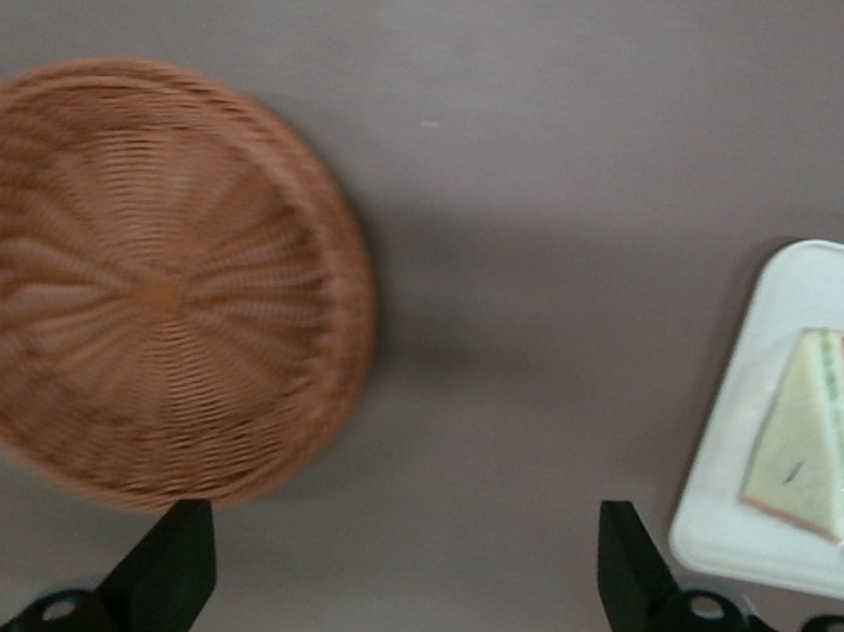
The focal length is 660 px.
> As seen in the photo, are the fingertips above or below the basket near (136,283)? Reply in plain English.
In the photo, the fingertips are below the basket near (136,283).
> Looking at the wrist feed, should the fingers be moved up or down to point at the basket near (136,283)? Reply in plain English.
Move the hand up.
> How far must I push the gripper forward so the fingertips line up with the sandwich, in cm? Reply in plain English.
24.4 cm or so.
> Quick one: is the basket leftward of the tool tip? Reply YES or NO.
YES
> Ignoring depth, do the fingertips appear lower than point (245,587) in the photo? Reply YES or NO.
NO.
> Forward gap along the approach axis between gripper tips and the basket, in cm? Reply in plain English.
It's 29.0 cm.
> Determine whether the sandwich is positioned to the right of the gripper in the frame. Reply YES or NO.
YES
